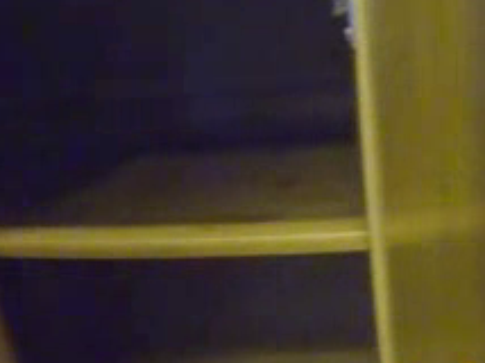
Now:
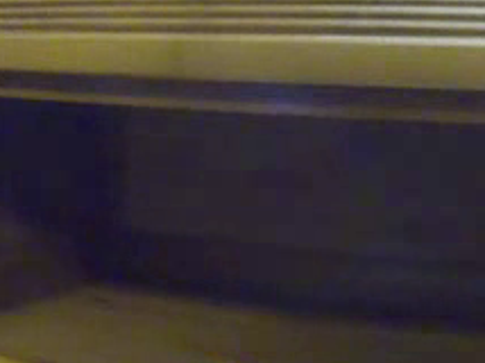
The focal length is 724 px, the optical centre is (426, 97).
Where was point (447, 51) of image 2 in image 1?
out of view
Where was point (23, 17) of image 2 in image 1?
out of view
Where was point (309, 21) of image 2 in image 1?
out of view
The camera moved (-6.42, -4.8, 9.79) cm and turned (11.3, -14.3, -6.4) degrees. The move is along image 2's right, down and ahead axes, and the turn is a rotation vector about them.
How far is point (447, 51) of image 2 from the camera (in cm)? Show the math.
Same point in image 1: out of view, so can't triangulate
Estimated depth ≈ 30.5 cm
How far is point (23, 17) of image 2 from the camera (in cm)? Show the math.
Same point in image 1: out of view, so can't triangulate
Estimated depth ≈ 34.1 cm
